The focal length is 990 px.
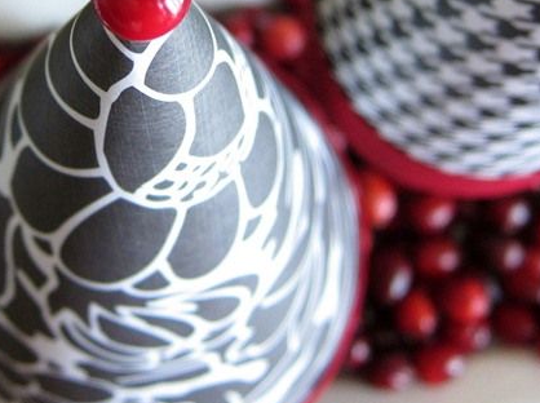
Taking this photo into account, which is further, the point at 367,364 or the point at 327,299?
the point at 367,364

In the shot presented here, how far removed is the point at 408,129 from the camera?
12.1 inches

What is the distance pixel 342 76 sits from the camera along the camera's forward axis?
306 mm

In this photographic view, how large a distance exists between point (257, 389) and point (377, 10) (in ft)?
0.35

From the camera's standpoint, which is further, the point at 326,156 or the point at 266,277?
the point at 326,156

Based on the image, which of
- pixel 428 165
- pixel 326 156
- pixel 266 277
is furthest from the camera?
pixel 428 165

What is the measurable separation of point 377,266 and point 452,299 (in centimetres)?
3

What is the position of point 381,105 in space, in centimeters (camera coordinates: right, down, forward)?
(3, -3, 30)

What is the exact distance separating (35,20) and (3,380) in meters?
0.17

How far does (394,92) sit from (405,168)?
0.17 ft

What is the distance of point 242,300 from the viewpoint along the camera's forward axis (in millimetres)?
210

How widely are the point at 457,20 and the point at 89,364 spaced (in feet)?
0.39

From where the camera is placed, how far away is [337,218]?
27 cm

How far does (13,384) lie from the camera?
25 centimetres

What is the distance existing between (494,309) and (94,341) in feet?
0.64

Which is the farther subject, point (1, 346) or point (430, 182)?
point (430, 182)

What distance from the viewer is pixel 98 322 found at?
20 cm

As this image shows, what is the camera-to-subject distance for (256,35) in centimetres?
37

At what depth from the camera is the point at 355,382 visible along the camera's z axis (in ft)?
1.18

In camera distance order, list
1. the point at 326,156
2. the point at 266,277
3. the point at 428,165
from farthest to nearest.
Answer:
the point at 428,165
the point at 326,156
the point at 266,277

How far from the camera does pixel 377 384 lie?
0.36 meters

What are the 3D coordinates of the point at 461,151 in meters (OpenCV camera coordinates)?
(0.06, -0.02, 0.31)

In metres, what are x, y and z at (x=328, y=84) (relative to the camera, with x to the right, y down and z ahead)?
(0.02, -0.04, 0.32)
